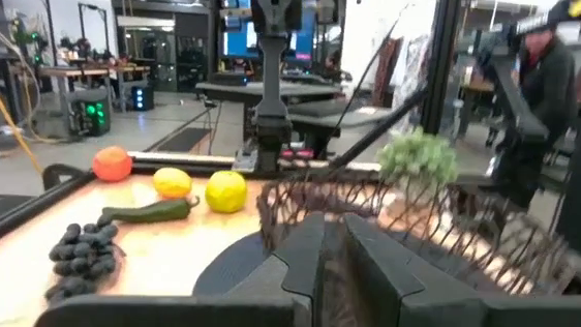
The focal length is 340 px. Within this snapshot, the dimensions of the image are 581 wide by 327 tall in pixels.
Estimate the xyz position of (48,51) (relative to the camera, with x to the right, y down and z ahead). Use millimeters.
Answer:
(-3137, -1450, 4401)

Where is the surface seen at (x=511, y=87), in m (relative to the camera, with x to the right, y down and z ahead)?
(0.558, -0.192, 0.831)

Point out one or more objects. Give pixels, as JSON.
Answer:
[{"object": "person", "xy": [544, 77]}]

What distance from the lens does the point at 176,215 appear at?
54.5cm

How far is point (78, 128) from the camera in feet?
14.276

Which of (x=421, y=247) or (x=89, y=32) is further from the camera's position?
(x=89, y=32)

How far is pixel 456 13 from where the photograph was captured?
0.669m

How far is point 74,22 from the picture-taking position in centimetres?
484.3

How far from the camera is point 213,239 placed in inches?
19.60

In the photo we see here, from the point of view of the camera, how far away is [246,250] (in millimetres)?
466

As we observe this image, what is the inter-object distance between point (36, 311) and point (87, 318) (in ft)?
1.309

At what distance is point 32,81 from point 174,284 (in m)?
4.939

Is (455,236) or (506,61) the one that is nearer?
(455,236)

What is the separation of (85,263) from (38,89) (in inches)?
191.70

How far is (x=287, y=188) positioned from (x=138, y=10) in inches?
229.71

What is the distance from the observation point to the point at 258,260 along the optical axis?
0.444 metres

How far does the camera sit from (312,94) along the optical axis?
54.14 inches

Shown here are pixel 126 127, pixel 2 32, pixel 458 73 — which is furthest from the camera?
pixel 458 73
